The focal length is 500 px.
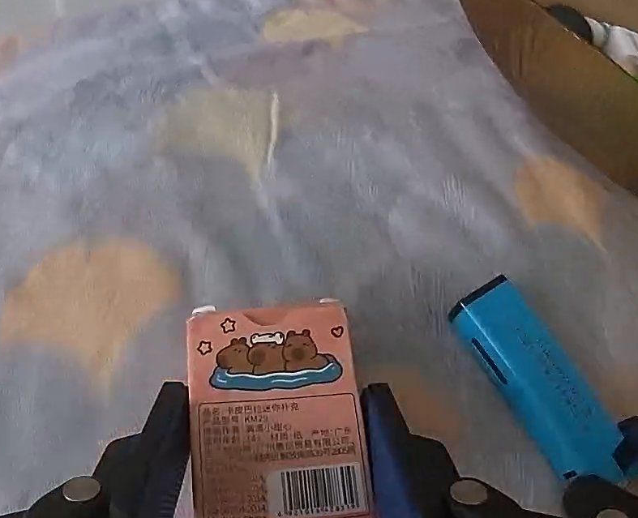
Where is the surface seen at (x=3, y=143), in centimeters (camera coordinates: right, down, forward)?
(-12.1, -4.6, 16.2)

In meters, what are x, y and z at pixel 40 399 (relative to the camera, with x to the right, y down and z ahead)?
(-0.075, 0.038, 0.116)

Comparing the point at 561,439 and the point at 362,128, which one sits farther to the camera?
the point at 362,128

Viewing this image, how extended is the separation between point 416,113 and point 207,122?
0.089 metres

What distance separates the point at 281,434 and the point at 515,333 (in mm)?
81

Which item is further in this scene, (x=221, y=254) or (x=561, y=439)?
(x=221, y=254)

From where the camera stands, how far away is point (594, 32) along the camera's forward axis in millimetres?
262

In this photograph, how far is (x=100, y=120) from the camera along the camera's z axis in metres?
0.176

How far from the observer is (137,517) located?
0.066 metres

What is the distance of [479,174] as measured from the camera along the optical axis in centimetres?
19.5

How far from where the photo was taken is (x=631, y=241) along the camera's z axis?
0.193 metres

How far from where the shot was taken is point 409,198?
0.592ft

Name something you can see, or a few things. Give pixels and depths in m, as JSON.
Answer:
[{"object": "pink card box", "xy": [282, 425], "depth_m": 0.098}]

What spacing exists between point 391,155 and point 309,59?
0.066 m

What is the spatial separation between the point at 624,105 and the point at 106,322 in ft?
0.587

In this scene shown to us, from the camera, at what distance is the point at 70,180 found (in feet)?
0.518

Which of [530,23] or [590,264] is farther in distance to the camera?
[590,264]

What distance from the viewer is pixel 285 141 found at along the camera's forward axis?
0.185 m
